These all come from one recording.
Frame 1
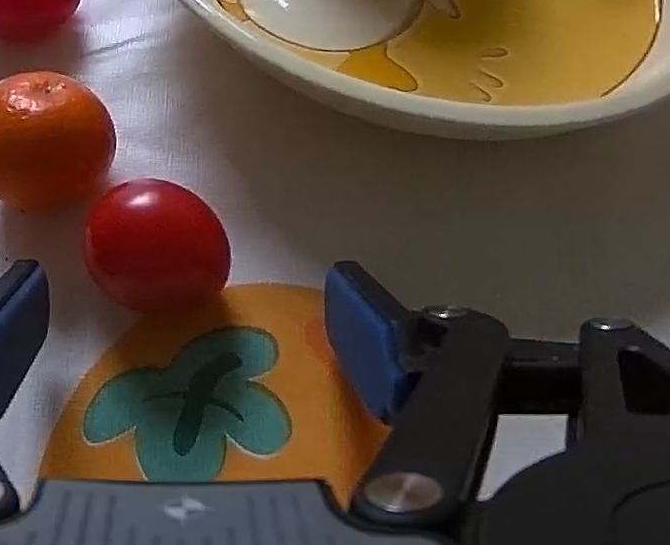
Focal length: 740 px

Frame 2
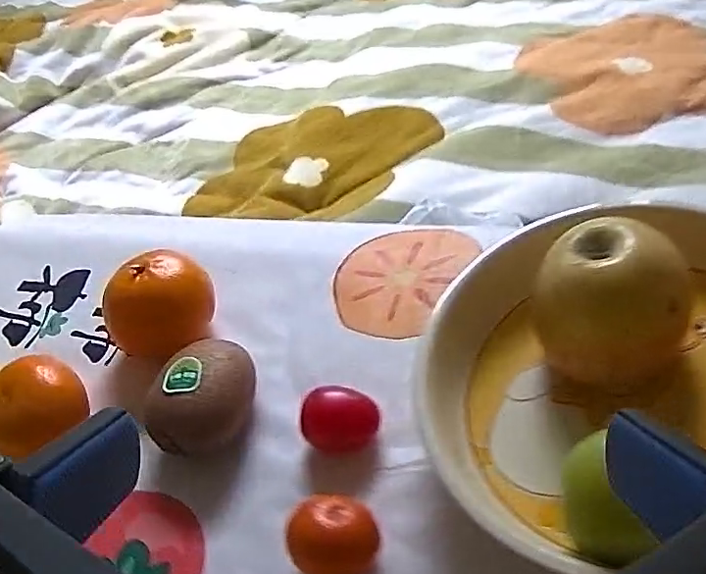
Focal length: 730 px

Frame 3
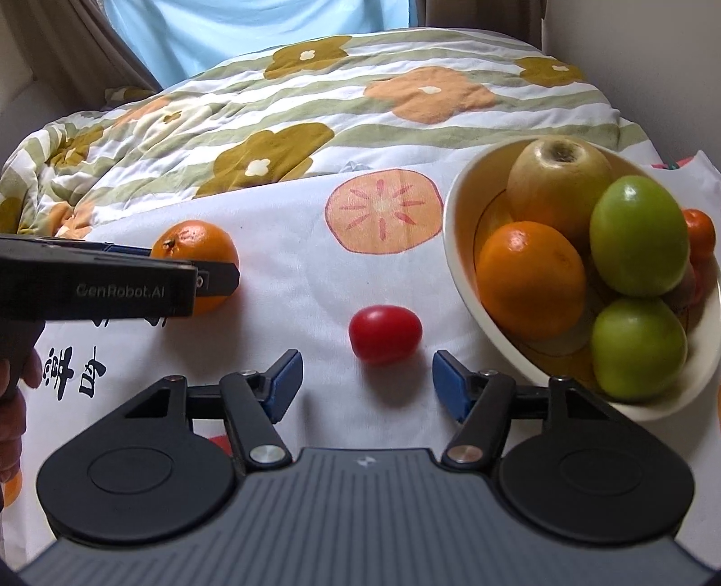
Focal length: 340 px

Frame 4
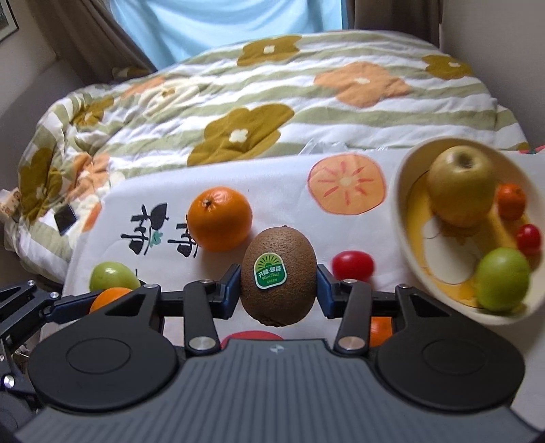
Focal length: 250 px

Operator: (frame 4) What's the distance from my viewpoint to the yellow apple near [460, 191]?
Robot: I'd say 17 centimetres.
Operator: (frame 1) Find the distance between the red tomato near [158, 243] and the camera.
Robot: Roughly 16 centimetres from the viewpoint.
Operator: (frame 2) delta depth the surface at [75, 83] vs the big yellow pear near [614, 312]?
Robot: Roughly 85 centimetres.
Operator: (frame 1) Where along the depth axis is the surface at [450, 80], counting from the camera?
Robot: Close to 21 centimetres.
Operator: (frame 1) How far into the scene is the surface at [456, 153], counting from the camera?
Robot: Depth: 20 centimetres.
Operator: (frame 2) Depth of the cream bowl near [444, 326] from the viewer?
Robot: That's 32 centimetres.
